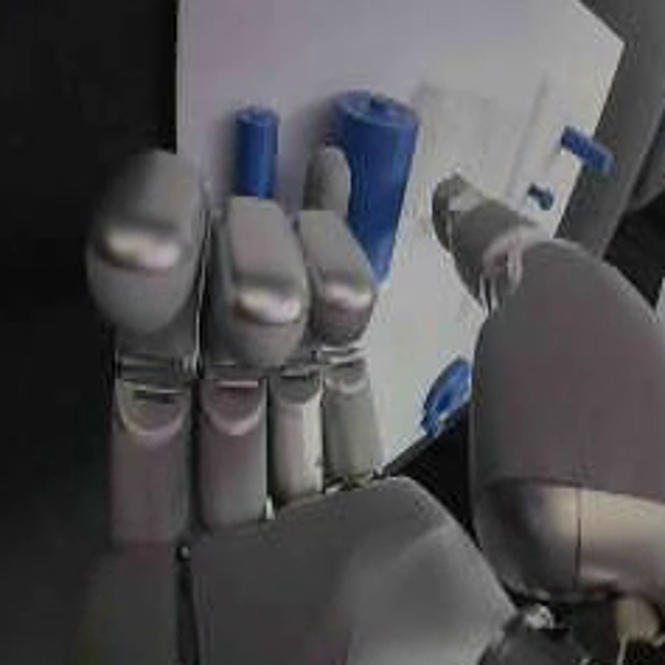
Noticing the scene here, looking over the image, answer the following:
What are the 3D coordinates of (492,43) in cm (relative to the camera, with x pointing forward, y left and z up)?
(15.6, -7.9, 11.6)

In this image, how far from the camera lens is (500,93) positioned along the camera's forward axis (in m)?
0.180

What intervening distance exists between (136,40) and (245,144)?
0.043 meters

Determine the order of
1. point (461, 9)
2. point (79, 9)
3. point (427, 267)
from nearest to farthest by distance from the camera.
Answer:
1. point (79, 9)
2. point (461, 9)
3. point (427, 267)

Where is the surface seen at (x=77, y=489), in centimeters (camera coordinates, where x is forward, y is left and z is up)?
(17.2, 13.3, -6.9)

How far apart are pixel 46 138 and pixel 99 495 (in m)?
0.154

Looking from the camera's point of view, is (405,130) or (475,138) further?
(475,138)

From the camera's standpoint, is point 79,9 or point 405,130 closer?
point 79,9

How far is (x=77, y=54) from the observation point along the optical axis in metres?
0.084

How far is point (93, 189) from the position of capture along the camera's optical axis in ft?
0.358

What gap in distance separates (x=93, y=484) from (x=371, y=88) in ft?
0.672

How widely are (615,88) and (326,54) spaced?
349 millimetres

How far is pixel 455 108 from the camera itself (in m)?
0.168

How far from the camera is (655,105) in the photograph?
0.401 meters

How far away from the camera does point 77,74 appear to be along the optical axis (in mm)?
87

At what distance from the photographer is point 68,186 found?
0.103 m

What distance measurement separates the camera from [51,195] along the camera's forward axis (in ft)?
0.332

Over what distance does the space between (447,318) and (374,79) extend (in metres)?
0.185

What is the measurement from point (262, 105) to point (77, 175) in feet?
0.214

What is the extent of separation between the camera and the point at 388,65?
0.136 meters

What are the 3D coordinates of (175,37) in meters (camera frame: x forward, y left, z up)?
(0.094, 0.049, 0.068)

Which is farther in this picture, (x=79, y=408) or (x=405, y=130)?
(x=79, y=408)

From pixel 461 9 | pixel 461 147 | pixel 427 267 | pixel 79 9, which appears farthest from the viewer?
pixel 427 267
